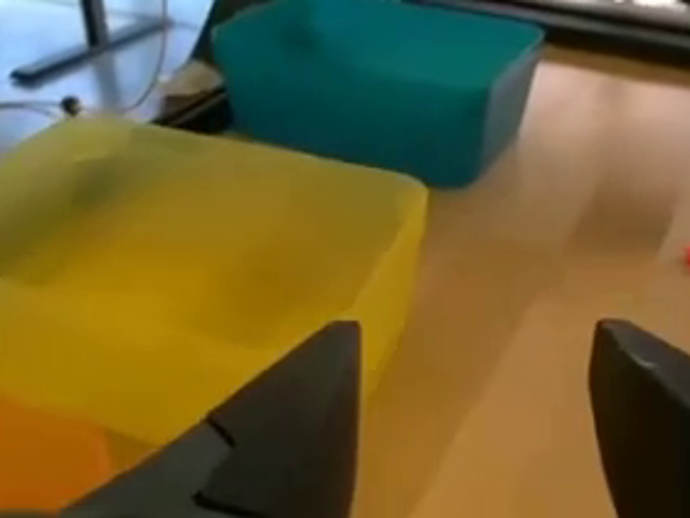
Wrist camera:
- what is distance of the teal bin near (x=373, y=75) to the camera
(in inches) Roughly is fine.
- About 18 in.
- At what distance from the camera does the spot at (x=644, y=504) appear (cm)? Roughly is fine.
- About 8 cm.
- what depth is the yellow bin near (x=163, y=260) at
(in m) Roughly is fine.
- About 0.41 m.
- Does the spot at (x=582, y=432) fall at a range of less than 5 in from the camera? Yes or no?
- No.
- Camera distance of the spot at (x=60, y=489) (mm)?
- About 244 mm.
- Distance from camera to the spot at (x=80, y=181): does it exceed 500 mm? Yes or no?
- No.
